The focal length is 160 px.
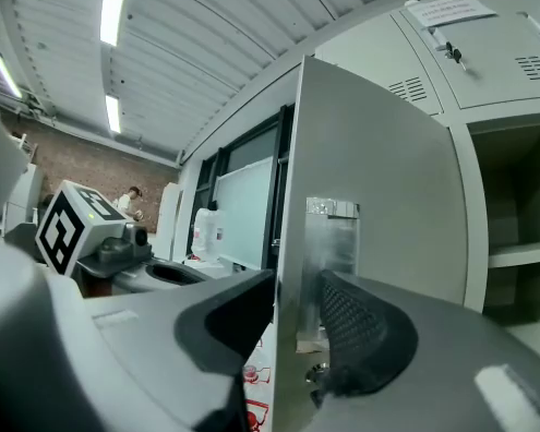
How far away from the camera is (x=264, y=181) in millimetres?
1880

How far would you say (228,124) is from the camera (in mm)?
2267

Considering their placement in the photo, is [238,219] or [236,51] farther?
[238,219]

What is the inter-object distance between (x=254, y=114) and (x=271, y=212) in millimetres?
1371

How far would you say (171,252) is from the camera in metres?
3.325

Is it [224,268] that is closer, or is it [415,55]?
[415,55]

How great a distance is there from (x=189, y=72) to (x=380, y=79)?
7.678ft

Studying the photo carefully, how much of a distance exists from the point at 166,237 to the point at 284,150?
3.080 metres

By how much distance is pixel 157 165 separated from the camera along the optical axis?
3.921 meters

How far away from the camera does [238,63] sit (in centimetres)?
138.6

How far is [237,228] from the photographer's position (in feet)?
7.238

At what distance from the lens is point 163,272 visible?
16.8 cm

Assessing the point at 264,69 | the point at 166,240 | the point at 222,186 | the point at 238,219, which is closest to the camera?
the point at 264,69

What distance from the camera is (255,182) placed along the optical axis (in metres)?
2.022

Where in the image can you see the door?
[372, 188]

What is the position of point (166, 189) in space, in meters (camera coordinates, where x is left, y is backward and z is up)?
(2.378, -3.531, 0.538)

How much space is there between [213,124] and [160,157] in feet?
7.341

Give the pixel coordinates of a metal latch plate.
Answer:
(331,242)

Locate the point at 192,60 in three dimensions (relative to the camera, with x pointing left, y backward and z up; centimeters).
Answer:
(98.6, -135.2, 171.2)
